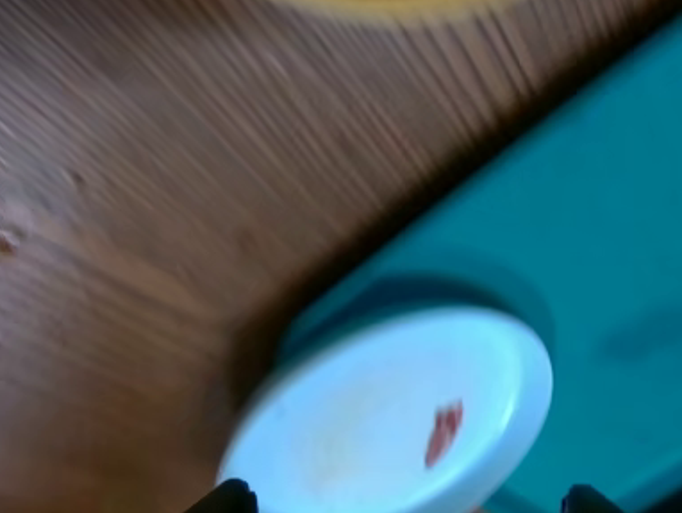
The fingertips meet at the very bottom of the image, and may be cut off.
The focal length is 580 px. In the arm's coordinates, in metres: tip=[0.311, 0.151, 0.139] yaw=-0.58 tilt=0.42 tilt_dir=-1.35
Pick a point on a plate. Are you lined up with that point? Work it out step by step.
Plate: at (388, 433)
Where the gripper would land: (278, 123)
Offset right in the picture ≈ 0.033 m
Offset up in the picture ≈ -0.178 m
Picture right, in the arm's axes = (cos(yaw), sin(yaw)) = (cos(-0.58), sin(-0.58)) = (0.836, -0.548)
Picture up, in the arm's axes = (-sin(yaw), cos(yaw)) = (0.548, 0.836)
Move = offset right · picture right + offset up · picture up = 0.033 · (0.836, -0.548) + (-0.178) · (0.548, 0.836) = (-0.070, -0.167) m
Target = tip + move = (0.311, 0.151) + (-0.070, -0.167) = (0.241, -0.016) m
Distance to move = √((-0.070)² + (-0.167)²) = 0.181 m
Lined up (within 0.02 m)? 0.181 ≥ 0.02, so no
